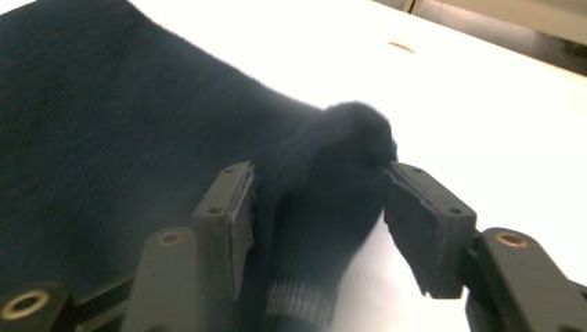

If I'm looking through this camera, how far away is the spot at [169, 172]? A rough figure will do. 17 centimeters, roughly.
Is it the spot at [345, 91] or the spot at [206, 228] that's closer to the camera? The nearer one is the spot at [206, 228].
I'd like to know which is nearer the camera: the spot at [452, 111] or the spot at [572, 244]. The nearer one is the spot at [572, 244].
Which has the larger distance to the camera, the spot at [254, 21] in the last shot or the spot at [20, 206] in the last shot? That would be the spot at [254, 21] in the last shot.
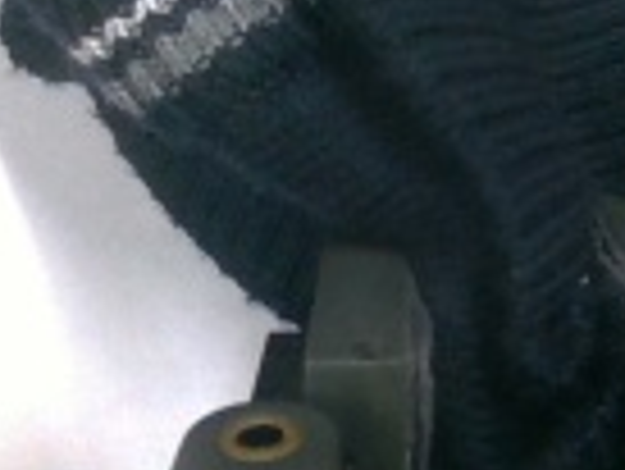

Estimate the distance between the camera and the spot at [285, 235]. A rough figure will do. Somewhere near 10 centimeters.
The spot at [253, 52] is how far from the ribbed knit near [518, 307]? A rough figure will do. Around 4 centimeters, point to point.
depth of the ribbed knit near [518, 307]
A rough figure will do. Maybe 9 centimeters.
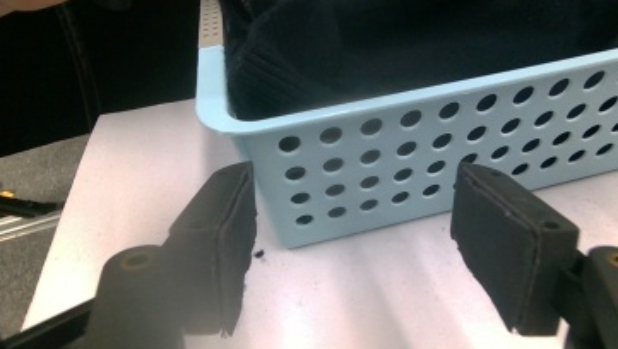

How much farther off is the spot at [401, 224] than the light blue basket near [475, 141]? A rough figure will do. Around 3 centimeters deeper.
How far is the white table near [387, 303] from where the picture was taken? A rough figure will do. Its depth is about 16 centimeters.
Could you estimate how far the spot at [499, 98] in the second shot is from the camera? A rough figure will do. Maybe 10 centimeters.
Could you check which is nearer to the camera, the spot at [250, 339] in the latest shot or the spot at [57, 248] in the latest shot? The spot at [250, 339] in the latest shot is nearer.
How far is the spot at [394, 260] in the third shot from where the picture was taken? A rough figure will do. It's roughly 17 centimeters from the lens.
